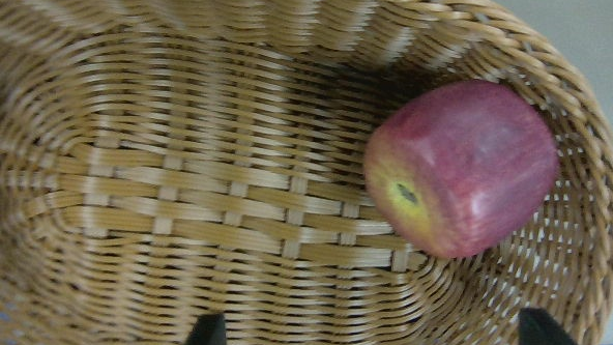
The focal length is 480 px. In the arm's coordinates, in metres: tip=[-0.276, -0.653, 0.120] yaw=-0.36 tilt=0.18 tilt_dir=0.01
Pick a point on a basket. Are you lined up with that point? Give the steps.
Basket: at (203, 67)
Going straight down, the gripper lands at: (324, 249)
Gap right in the image ~ -0.060 m
Gap up in the image ~ 0.098 m
Image right, in the arm's axes = (cos(yaw), sin(yaw)) = (cos(-0.36), sin(-0.36)) = (0.936, -0.352)
Image up, in the arm's axes = (-sin(yaw), cos(yaw)) = (0.352, 0.936)
Move = gap right * image right + gap up * image up = -0.060 * (0.936, -0.352) + 0.098 * (0.352, 0.936) = (-0.022, 0.113) m
New position = tip + move = (-0.276, -0.653) + (-0.022, 0.113) = (-0.298, -0.540) m
Length of the move = sqrt((-0.022)**2 + 0.113**2) = 0.115 m
Lined up (within 0.02 m)? 0.115 >= 0.02, so no
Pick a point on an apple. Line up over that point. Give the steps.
Apple: at (461, 166)
Going straight down, the gripper lands at: (324, 249)
Gap right in the image ~ 0.050 m
Gap up in the image ~ 0.049 m
Image right, in the arm's axes = (cos(yaw), sin(yaw)) = (cos(-0.36), sin(-0.36)) = (0.936, -0.352)
Image up, in the arm's axes = (-sin(yaw), cos(yaw)) = (0.352, 0.936)
Move = gap right * image right + gap up * image up = 0.050 * (0.936, -0.352) + 0.049 * (0.352, 0.936) = (0.064, 0.028) m
New position = tip + move = (-0.276, -0.653) + (0.064, 0.028) = (-0.212, -0.625) m
Length of the move = sqrt(0.064**2 + 0.028**2) = 0.070 m
Already lined up (within 0.02 m)? 0.070 >= 0.02, so no
